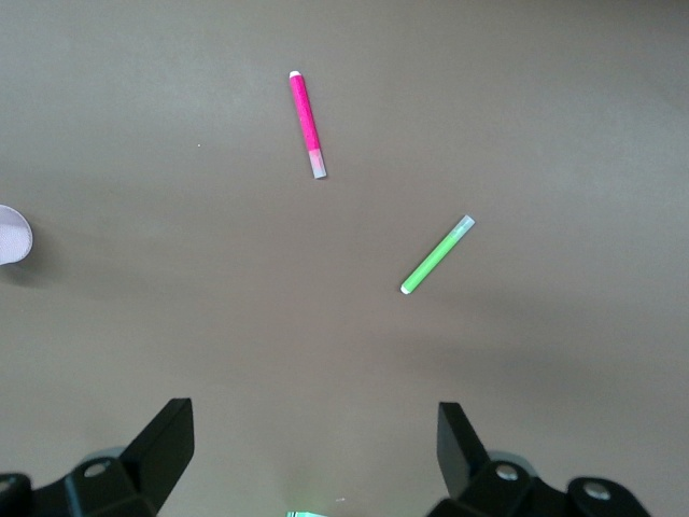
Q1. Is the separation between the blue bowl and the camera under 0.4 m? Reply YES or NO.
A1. I can't answer that: there isn't a blue bowl in the photo.

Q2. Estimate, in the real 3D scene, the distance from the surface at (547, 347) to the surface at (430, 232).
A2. Roughly 0.235 m in a straight line.

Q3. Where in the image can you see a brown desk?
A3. (517, 107)

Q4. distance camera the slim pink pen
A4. About 0.525 m.

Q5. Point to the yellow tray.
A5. I don't see any yellow tray in this image.

